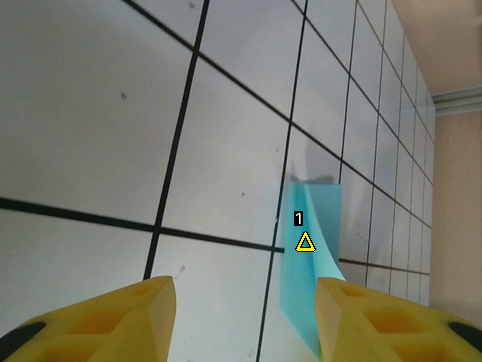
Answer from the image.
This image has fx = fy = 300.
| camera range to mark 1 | 250 mm |
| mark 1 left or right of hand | right |
